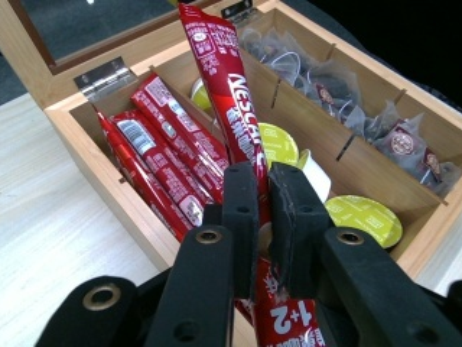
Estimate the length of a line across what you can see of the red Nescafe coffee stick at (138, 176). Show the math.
Physical size ≈ 1.4 cm
Opposite edges: (130, 183), (148, 169)
Apparent size = sqrt((148 - 130)^2 + (183 - 169)^2) = 23 px
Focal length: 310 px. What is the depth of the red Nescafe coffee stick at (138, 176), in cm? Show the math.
Depth = focal length * physical size / apparent size = 310 * 1.4 / 23 = 18.9 cm
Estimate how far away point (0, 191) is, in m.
0.252
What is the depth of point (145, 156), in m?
0.199
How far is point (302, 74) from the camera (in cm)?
27.2
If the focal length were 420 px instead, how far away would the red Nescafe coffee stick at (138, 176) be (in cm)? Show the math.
Depth = focal length * physical size / apparent size = 420 * 1.4 / 23 = 25.6 cm
